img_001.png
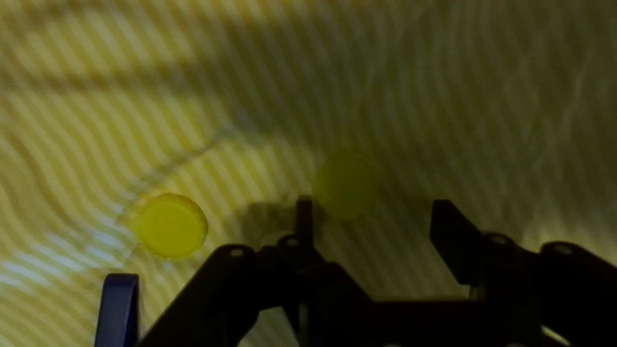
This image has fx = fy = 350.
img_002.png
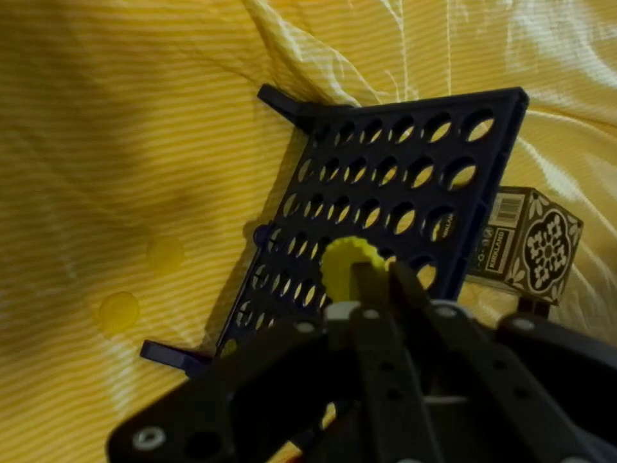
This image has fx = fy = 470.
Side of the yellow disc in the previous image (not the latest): left.
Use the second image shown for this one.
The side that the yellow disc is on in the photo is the left.
